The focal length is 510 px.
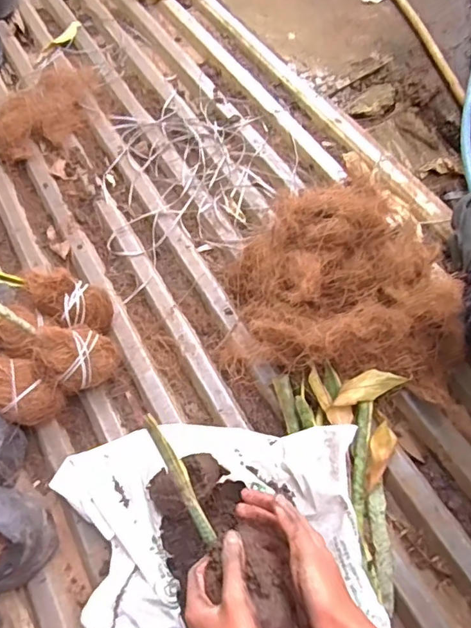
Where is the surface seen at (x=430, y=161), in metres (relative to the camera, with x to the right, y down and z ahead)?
(0.387, -0.301, 1.011)

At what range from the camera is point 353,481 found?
2.269 ft

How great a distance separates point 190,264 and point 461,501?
0.55 metres

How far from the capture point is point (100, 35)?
125.7cm

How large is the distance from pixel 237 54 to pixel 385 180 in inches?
19.96

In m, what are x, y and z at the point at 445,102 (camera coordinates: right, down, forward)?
(0.429, -0.431, 1.040)

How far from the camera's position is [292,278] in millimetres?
716

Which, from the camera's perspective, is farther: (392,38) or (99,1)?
(99,1)

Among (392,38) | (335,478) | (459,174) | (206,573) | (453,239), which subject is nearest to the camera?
(206,573)

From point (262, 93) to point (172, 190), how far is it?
0.32 metres

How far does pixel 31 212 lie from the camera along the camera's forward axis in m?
0.99

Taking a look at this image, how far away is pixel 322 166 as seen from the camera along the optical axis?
3.204ft

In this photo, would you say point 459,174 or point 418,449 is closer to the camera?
point 418,449

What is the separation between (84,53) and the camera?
4.031ft

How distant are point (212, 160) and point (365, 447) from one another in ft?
2.03

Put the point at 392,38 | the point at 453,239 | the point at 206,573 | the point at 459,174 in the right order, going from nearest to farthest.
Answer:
the point at 206,573 < the point at 453,239 < the point at 459,174 < the point at 392,38

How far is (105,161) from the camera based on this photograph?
3.407 ft

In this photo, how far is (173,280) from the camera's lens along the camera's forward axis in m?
0.89

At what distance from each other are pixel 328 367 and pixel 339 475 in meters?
0.19

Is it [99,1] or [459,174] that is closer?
[459,174]

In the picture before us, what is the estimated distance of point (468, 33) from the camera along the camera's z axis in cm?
114.7

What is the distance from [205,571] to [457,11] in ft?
4.37

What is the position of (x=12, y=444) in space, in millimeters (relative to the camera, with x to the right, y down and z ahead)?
(-310, 181, 711)
